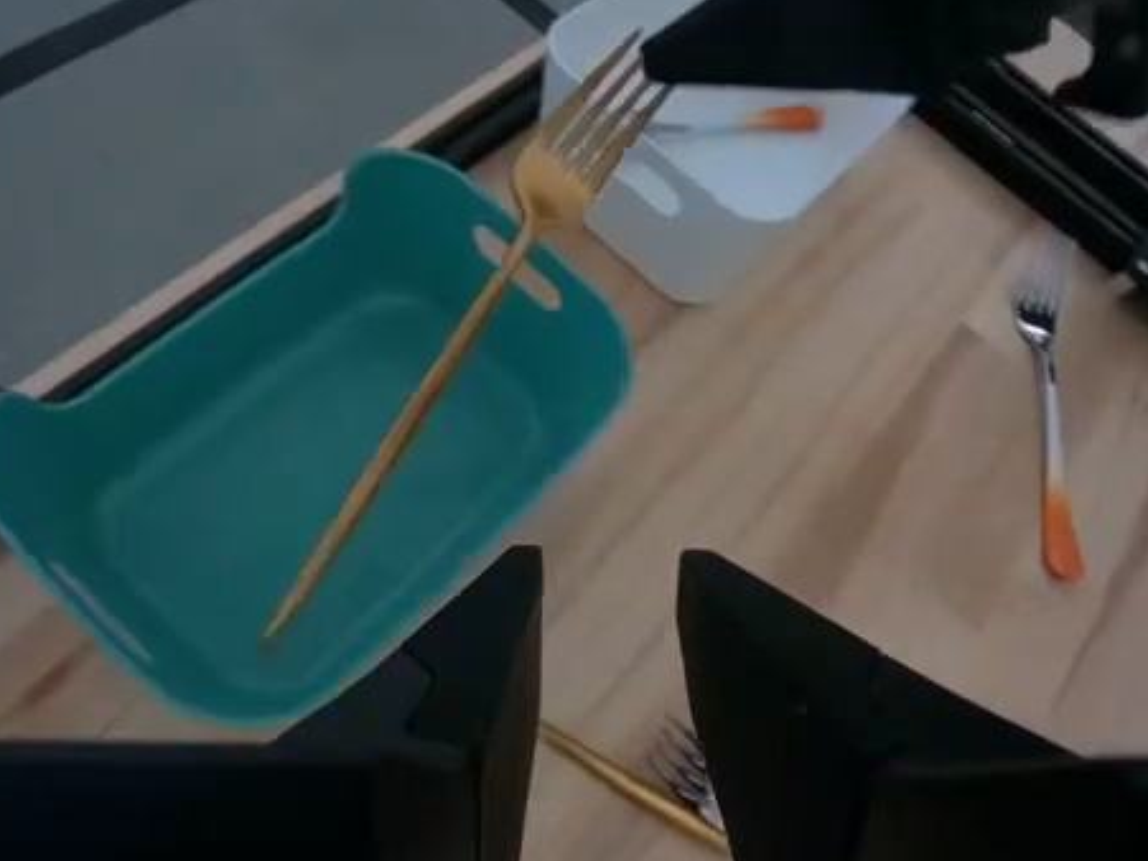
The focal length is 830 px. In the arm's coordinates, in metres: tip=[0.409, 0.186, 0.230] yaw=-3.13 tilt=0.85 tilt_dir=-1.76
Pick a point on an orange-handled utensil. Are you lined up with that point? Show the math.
Orange-handled utensil: at (734, 126)
Going straight down, the gripper lands at: (444, 781)
Gap right in the image: about 0.143 m
Gap up in the image: about 0.349 m
Image right, in the arm's axes = (cos(yaw), sin(yaw)) = (cos(-3.13), sin(-3.13)) = (-1.000, -0.012)
Image up, in the arm's axes = (-sin(yaw), cos(yaw)) = (0.012, -1.000)
Move = gap right * image right + gap up * image up = 0.143 * (-1.000, -0.012) + 0.349 * (0.012, -1.000) = (-0.139, -0.351) m
Target = tip + move = (0.409, 0.186) + (-0.139, -0.351) = (0.270, -0.165) m
Distance to move = sqrt((-0.139)^2 + (-0.351)^2) = 0.378 m
Lined up (within 0.02 m)? 0.378 >= 0.02, so no
